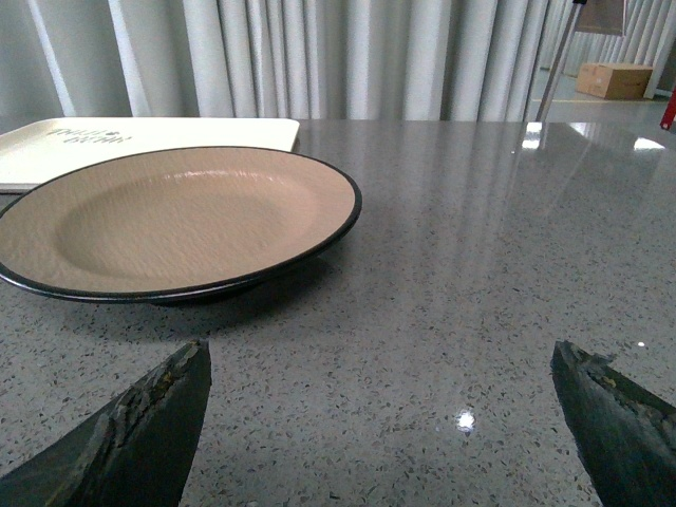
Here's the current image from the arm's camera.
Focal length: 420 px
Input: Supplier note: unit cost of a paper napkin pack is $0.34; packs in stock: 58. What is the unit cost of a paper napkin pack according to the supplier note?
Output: $0.34
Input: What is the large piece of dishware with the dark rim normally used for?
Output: It is normally used for holding or serving food.
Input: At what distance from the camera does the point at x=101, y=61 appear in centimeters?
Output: 67.0 cm
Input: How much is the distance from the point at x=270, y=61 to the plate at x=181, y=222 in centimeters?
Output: 43.5 cm
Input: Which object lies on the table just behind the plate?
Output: A flat cream-coloured board with dark writing
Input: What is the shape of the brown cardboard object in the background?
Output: Rectangular box
